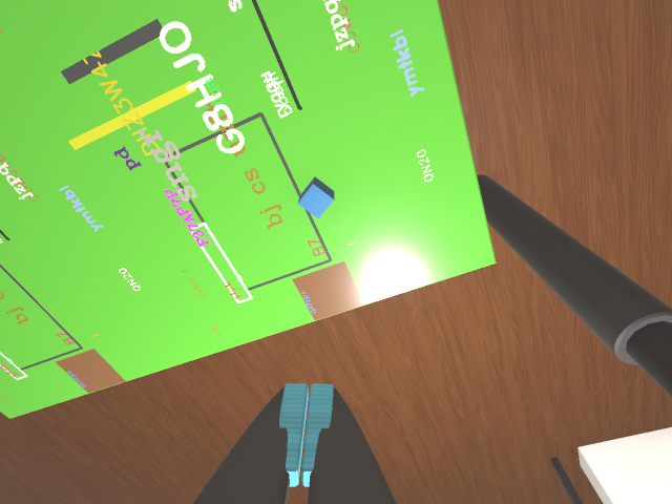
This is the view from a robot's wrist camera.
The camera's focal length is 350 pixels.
[request] If the gripper were to line up with the spot at column 442, row 64, would it shift left or right?
[reply] Right
[request] teleop check: sideways distance from claw to the spot at column 463, row 187 in meters?
[reply] Right 0.142 m
[request] how far ahead along the gripper direction is the cube
Give it in meters.
[reply] ~0.259 m
[request] Project the fingertip-to-spot at column 463, row 187 vector onto the approach axis: how long is it in meters?
[reply] ~0.287 m
[request] How far from the tips of my gripper is the spot at column 312, row 5 in meters?
[reply] ~0.320 m
[request] Can you confirm the jaws are lined up with the cube to within 0.04 m? (yes/no)
[reply] Yes
[request] Based on the hand-eye camera, up or down to aim at the spot at column 442, row 64?
[reply] Up
